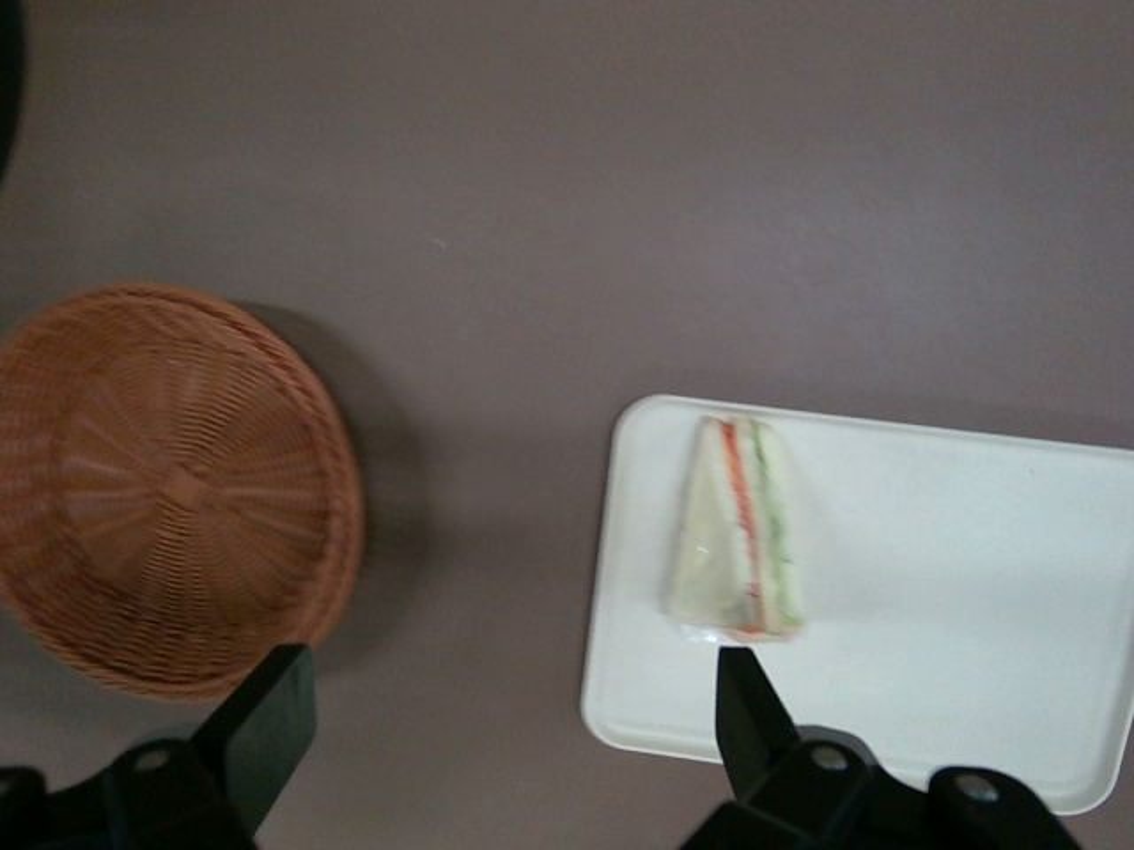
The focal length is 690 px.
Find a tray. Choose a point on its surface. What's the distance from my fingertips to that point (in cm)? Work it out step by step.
Where the fingertips would meet: pixel (520, 654), depth ≈ 16.3 cm
Tray: pixel (966, 558), depth ≈ 47.2 cm
Forward = object depth - fingertip depth = 47.2 - 16.3 = 30.9 cm
Right of the fingertips ≈ 28.5 cm
Down from the fingertips ≈ 3.4 cm
Distance = √(forward² + right² + down²) = √(30.9² + 28.5² + 3.4²) = 42.2 cm
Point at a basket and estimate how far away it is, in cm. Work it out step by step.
Position in the image: (183, 487)
Edges: (181, 287), (181, 698)
Apparent span = 698 - 287 = 411 px
Actual span ≈ 28.5 cm
Depth = focal length × actual span / apparent span = 690 × 28.5 / 411 = 47.8 cm
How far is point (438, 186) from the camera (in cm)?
46.9
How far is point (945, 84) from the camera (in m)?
0.432
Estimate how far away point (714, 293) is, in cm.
46.3
